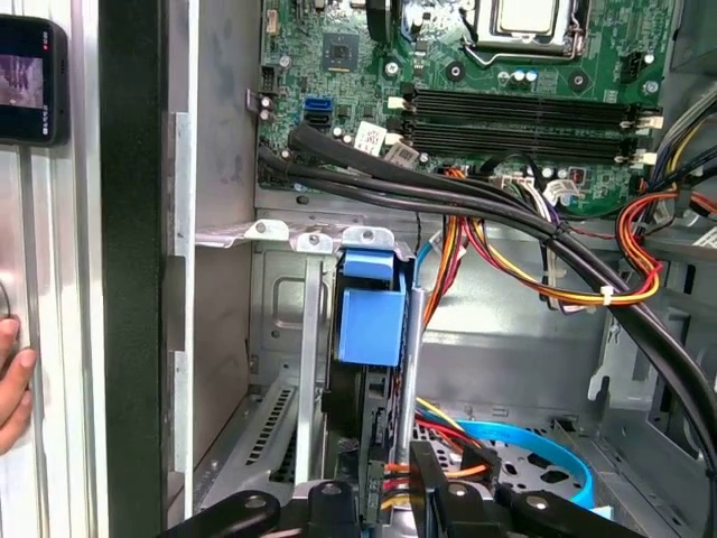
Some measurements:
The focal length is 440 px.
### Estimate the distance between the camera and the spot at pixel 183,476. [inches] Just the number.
6.2

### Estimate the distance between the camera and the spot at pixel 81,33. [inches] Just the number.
11.5

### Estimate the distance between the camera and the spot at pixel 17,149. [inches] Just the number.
12.1

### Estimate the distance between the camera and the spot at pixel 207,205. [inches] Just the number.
8.6

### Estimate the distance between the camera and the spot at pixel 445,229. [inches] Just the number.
9.2

